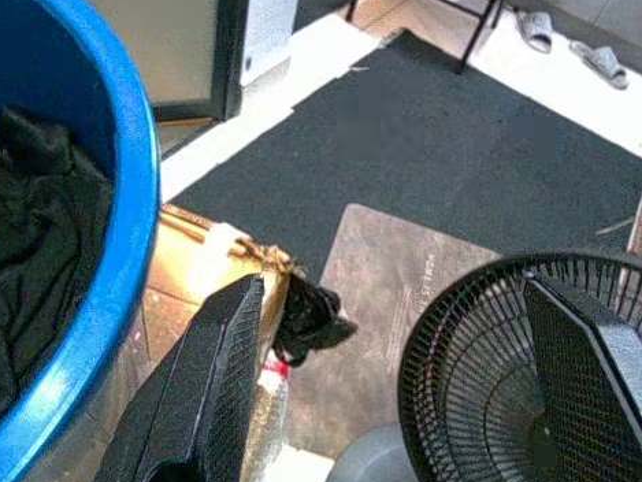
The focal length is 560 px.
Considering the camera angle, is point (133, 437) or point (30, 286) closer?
point (133, 437)

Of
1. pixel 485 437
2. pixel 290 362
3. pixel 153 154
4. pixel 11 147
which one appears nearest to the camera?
pixel 153 154

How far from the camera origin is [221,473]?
0.081m

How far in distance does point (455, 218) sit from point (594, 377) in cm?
110.1

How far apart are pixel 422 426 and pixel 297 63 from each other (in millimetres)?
1064

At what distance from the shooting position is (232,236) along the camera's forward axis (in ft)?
1.589

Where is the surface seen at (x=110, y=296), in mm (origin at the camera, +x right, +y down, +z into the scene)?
(-61, 16, 162)

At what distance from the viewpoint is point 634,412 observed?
71 millimetres

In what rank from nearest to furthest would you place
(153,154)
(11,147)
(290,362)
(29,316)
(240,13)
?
(153,154) < (29,316) < (11,147) < (290,362) < (240,13)

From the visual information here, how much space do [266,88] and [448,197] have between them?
479mm

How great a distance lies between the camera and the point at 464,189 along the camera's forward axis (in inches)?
47.67

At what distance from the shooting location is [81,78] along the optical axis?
23.7 centimetres

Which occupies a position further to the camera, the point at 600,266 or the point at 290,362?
the point at 290,362

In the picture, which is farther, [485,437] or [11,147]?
[485,437]

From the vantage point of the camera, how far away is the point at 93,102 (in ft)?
0.786

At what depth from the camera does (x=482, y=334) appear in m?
0.469

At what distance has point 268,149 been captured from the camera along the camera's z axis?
116.9cm

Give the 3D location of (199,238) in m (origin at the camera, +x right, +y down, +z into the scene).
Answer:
(-0.105, -0.002, 0.482)

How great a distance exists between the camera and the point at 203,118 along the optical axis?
3.869 ft

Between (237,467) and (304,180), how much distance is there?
1054 mm

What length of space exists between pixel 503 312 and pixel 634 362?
0.388 m

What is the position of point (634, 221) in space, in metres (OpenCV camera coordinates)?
(0.719, -0.046, 1.243)
